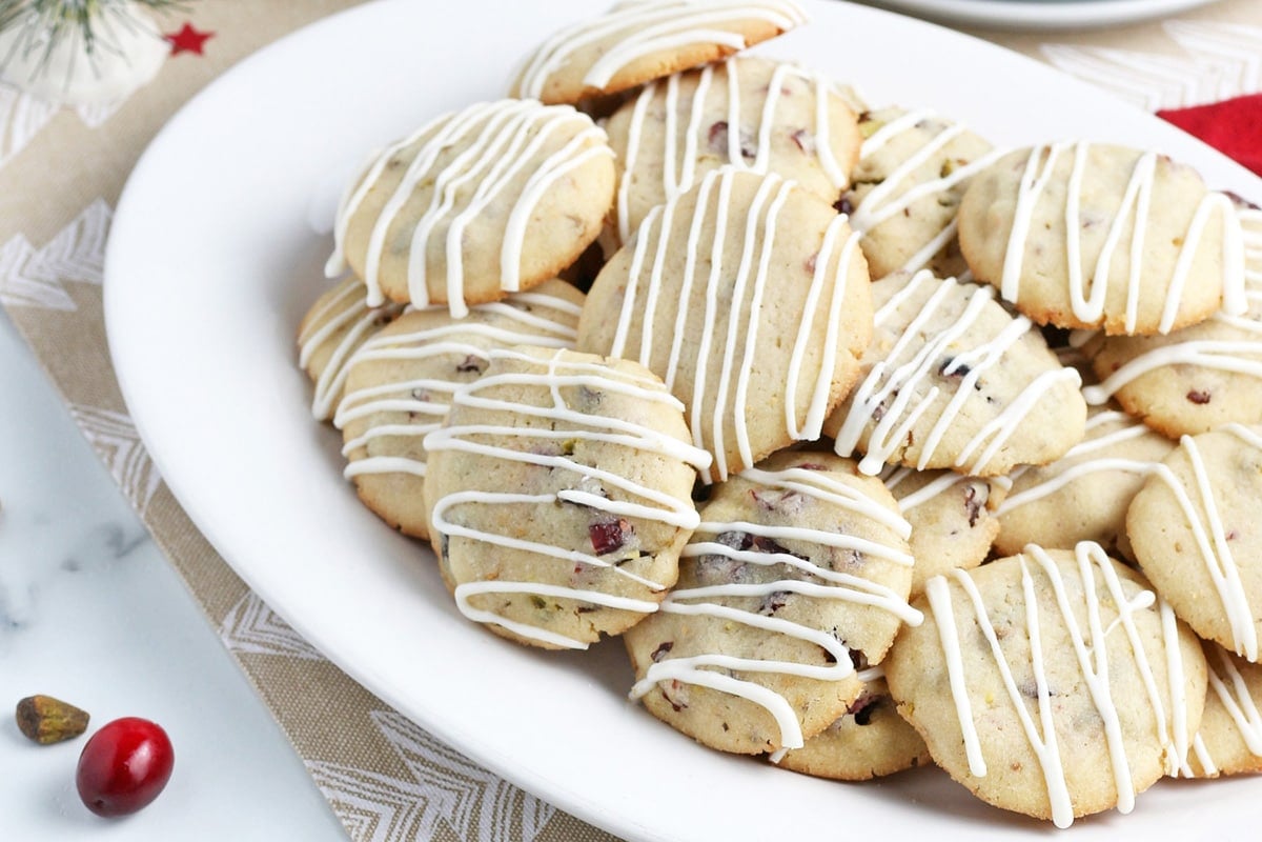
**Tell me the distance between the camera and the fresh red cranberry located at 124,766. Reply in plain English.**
It's about 34.6 centimeters away.

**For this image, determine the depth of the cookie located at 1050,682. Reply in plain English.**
32.4 centimeters, roughly.

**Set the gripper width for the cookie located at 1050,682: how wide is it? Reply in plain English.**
Just about 5.5 centimeters.

